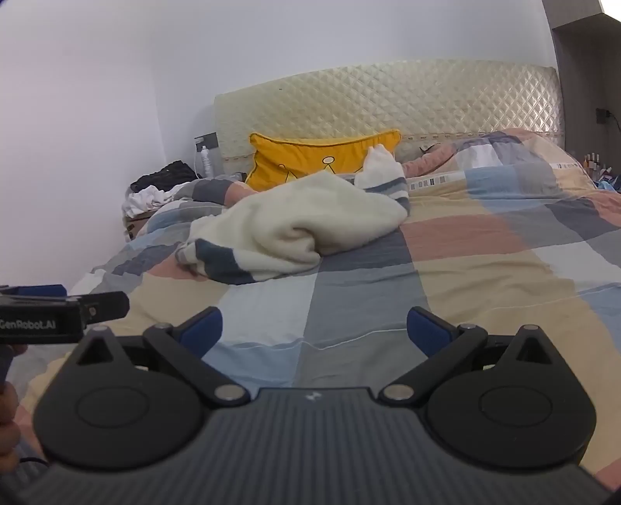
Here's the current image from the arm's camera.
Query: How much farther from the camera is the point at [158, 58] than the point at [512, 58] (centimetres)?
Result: 38
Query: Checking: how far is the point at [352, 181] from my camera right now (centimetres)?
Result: 92
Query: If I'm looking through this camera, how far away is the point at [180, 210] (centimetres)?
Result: 93
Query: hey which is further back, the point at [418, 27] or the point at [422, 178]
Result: point at [418, 27]
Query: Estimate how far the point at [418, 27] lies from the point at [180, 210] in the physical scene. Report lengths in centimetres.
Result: 136
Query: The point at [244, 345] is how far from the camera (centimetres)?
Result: 36
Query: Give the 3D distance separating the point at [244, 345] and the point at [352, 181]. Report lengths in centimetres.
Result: 69
